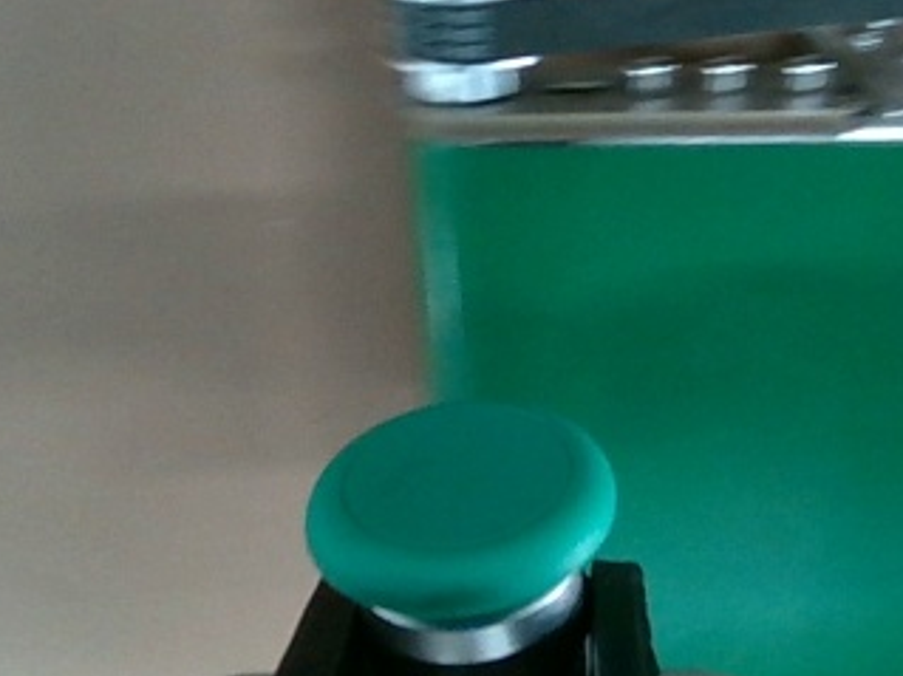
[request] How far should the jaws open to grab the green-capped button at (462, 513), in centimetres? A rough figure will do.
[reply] 4 centimetres
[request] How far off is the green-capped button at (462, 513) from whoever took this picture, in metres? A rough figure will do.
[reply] 0.13 metres
